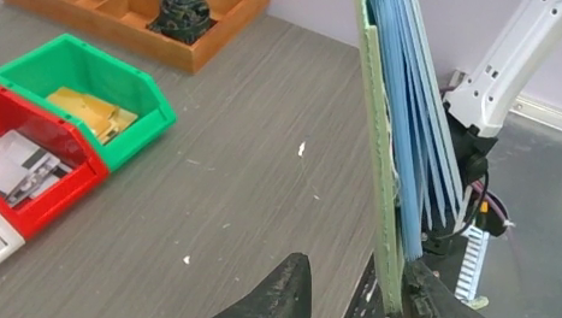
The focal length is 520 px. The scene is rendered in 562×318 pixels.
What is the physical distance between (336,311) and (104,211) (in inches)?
11.85

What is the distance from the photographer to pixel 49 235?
62.6cm

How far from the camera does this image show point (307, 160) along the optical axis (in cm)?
73.7

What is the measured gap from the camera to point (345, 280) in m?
0.607

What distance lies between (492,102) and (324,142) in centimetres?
27.0

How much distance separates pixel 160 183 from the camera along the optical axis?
2.262ft

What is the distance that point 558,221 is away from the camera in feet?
2.268

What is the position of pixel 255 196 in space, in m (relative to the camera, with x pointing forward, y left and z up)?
(0.686, 0.030, -0.050)

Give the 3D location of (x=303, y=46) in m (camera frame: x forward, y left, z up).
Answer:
(0.927, -0.043, 0.194)

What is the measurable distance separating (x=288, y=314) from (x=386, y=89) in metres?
0.047

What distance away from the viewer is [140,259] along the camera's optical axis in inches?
24.04

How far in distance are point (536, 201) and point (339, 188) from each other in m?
0.292

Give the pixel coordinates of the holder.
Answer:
(380, 101)

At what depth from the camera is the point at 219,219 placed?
0.656 meters

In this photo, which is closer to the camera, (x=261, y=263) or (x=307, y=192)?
(x=261, y=263)

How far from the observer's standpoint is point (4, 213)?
1.881ft

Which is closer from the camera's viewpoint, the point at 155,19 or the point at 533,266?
the point at 533,266

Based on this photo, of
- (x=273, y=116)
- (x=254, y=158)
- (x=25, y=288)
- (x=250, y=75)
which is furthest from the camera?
(x=250, y=75)
